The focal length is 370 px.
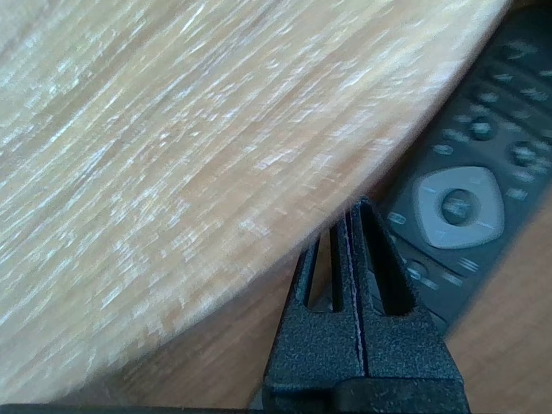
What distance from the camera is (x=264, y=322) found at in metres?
0.166

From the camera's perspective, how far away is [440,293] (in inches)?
5.24

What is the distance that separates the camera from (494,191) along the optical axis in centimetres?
12.8

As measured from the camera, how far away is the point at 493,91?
0.130 meters

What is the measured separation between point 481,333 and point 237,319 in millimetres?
104

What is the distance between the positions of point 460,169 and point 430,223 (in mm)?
23

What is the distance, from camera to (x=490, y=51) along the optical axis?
0.430ft

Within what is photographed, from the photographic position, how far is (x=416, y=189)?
0.136 meters

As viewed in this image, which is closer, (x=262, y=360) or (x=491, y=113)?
(x=491, y=113)

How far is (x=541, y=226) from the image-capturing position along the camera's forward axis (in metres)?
0.140

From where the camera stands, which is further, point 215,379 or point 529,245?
point 215,379

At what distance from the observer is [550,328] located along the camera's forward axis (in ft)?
0.453

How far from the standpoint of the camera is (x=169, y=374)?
17.6 centimetres

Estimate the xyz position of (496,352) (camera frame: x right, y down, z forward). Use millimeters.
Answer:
(90, 59, 143)

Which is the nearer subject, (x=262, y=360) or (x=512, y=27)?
(x=512, y=27)

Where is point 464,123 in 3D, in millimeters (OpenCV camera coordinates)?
(70, -31, 132)

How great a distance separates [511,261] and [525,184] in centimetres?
3.4

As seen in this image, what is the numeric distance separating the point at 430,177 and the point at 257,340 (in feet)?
0.333

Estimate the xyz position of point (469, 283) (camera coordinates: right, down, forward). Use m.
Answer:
(0.071, 0.028, 0.130)

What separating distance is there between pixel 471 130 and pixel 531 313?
0.257 feet
